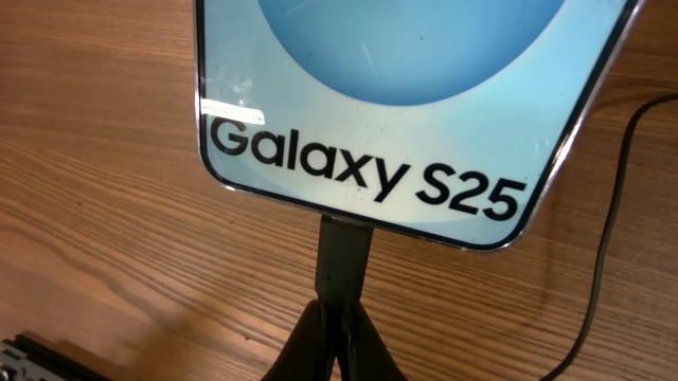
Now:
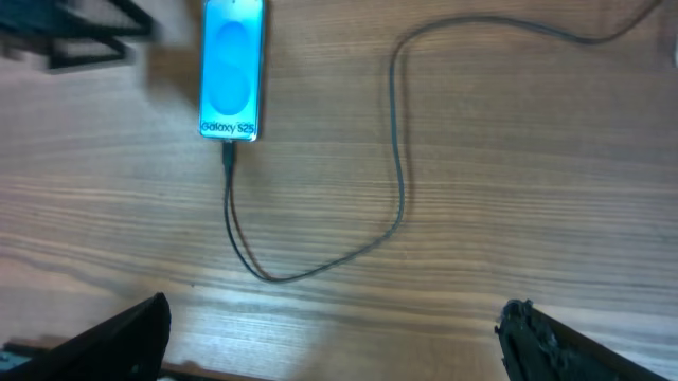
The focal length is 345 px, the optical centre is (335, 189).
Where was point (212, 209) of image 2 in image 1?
[290, 255]
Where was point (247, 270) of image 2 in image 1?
hidden
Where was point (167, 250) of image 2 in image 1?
[225, 289]
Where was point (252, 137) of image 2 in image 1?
hidden
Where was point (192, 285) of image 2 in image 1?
[246, 338]
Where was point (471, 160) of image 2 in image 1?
[667, 292]
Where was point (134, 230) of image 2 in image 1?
[189, 254]
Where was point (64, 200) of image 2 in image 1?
[114, 197]
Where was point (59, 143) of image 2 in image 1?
[122, 131]
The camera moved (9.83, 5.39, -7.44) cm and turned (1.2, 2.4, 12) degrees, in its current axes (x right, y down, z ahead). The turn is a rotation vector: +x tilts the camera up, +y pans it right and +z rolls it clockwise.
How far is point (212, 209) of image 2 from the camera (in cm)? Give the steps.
In image 1: (290, 255)
Lens distortion: small
Corrected for the turn = (290, 255) rotated by (-1.2, -2.4, -12) degrees = (291, 272)
Disparity in x = 291 - 212 = 79 px
Pixels from centre = 291 - 335 = -44 px
Depth = (focal length · move right - pixels from centre · move ahead) / disparity = (345 · 9.83 - (-44) · (-7.44)) / 79 = (3391.35 - 327.36) / 79 = 3063.99 / 79 = 38.8 cm
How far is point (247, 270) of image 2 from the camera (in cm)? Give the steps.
In image 1: hidden, so can't triangulate
Estimated depth ≈ 37.5 cm
